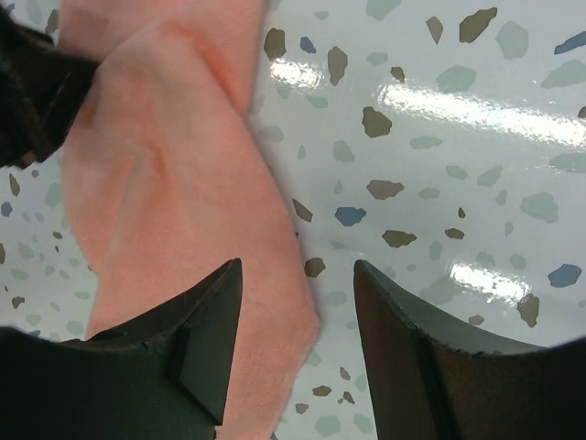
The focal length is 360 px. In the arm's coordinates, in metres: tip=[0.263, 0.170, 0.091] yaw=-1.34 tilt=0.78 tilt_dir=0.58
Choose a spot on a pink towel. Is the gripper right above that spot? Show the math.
Pink towel: at (171, 192)
Going straight down, the gripper lands at: (339, 235)
Error right in the image ≈ -0.113 m
Error up in the image ≈ 0.025 m
Image right, in the arm's axes = (cos(yaw), sin(yaw)) = (cos(-1.34), sin(-1.34)) = (0.229, -0.973)
Image up, in the arm's axes = (-sin(yaw), cos(yaw)) = (0.973, 0.229)
Move = error right × image right + error up × image up = -0.113 × (0.229, -0.973) + 0.025 × (0.973, 0.229) = (-0.002, 0.116) m
Target = tip + move = (0.263, 0.170) + (-0.002, 0.116) = (0.261, 0.286) m
Distance to move = √((-0.002)² + 0.116²) = 0.116 m
Lined up (within 0.02 m)? 0.116 ≥ 0.02, so no
